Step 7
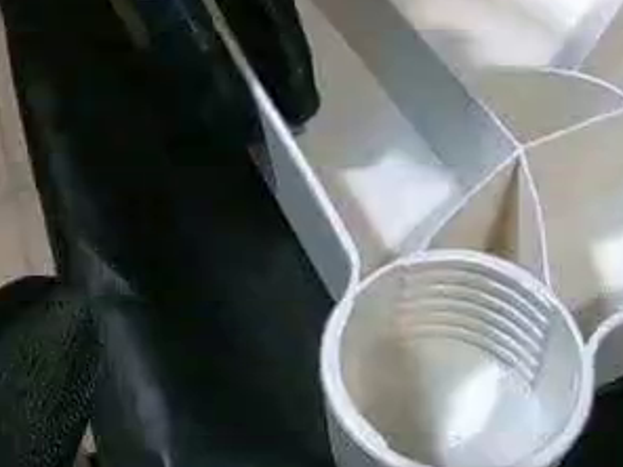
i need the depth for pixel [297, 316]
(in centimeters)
about 23.1 cm
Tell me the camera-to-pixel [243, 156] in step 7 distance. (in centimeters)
about 27.2 cm
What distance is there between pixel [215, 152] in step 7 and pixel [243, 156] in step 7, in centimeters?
about 0.9 cm
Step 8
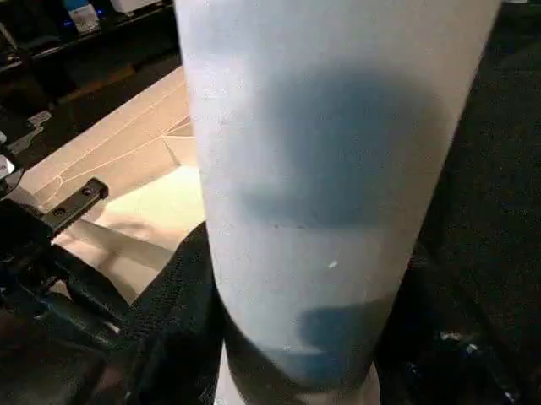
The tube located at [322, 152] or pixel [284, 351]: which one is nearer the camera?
the tube located at [322, 152]
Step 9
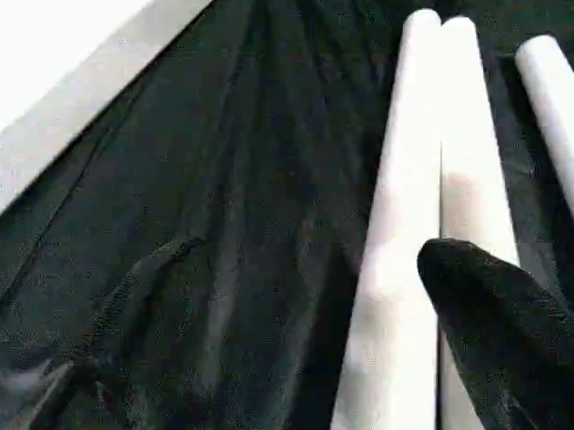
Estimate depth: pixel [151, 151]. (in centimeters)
about 22.9 cm
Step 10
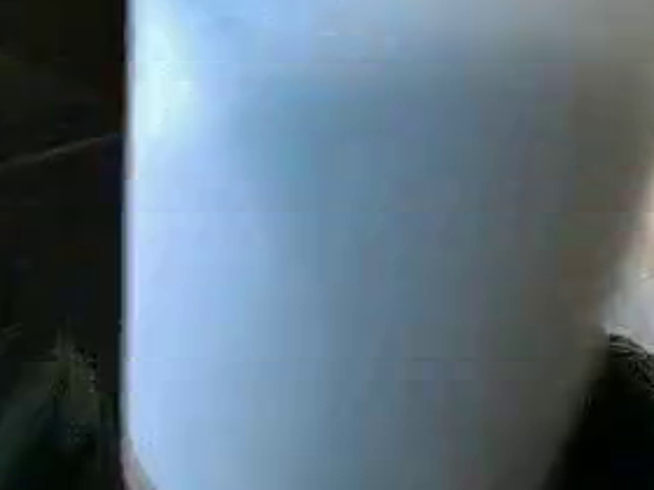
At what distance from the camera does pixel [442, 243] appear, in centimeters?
about 6.1 cm
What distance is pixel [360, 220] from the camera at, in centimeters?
about 6.0 cm
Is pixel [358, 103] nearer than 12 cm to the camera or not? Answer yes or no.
yes
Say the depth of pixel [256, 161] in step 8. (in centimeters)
about 4.8 cm
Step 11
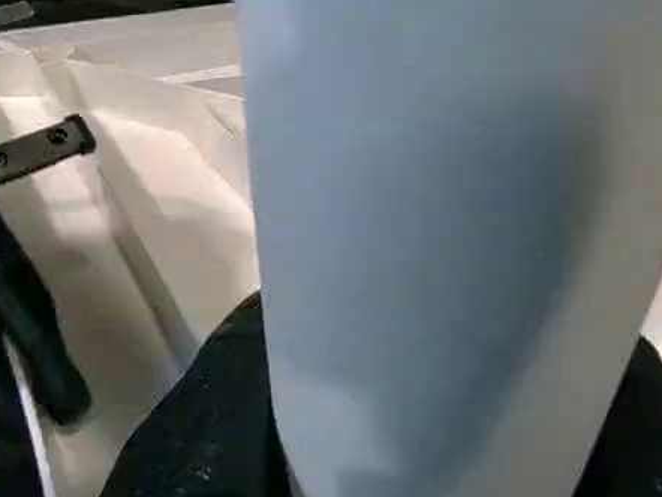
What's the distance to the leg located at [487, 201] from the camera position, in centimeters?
about 4.7 cm
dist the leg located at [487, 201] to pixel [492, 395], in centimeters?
about 2.1 cm
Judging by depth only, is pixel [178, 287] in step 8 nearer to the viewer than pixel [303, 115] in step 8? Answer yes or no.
no
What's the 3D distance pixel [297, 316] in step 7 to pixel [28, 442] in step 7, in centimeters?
about 15.2 cm
